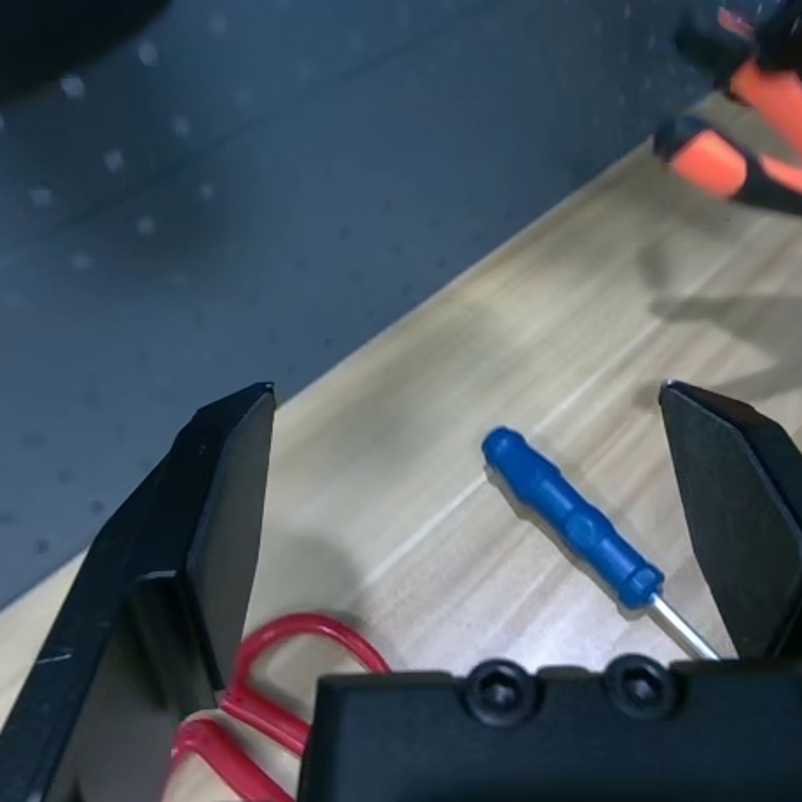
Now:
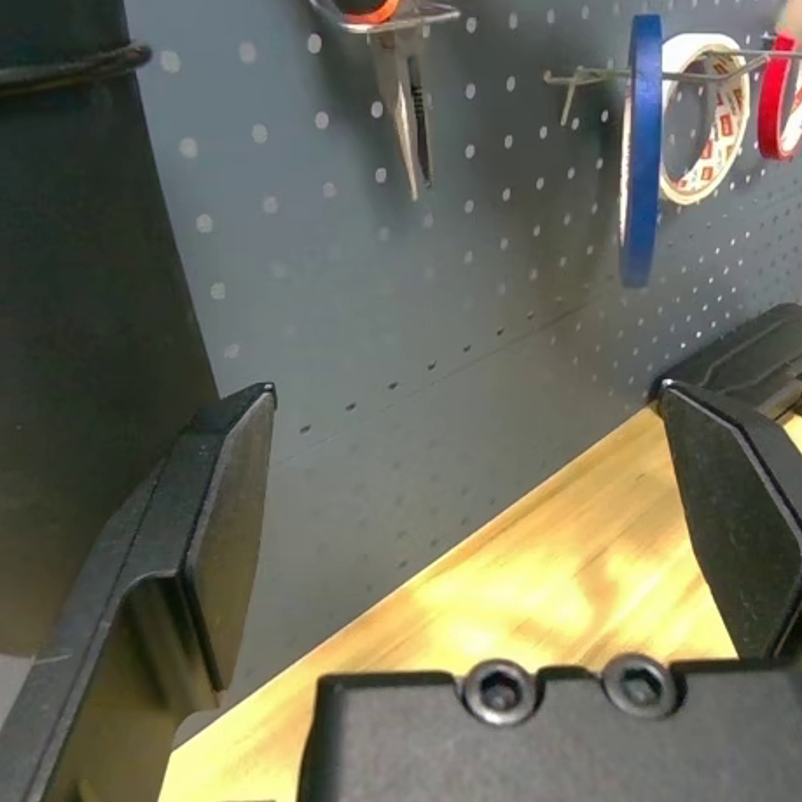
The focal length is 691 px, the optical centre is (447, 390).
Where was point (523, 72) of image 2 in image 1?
out of view
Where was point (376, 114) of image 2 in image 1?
out of view
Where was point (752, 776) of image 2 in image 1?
on the gripper
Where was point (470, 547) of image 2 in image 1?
[520, 245]
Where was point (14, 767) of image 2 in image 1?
on the gripper
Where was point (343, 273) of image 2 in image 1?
out of view
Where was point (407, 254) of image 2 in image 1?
out of view
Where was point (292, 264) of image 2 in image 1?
out of view
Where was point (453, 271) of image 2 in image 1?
out of view
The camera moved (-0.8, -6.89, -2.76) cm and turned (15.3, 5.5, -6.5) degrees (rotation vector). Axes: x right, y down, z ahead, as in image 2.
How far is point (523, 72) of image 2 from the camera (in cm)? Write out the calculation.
Same point in image 1: out of view, so can't triangulate
Estimated depth ≈ 28.1 cm
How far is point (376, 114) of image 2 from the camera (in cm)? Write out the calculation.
Same point in image 1: out of view, so can't triangulate
Estimated depth ≈ 23.9 cm
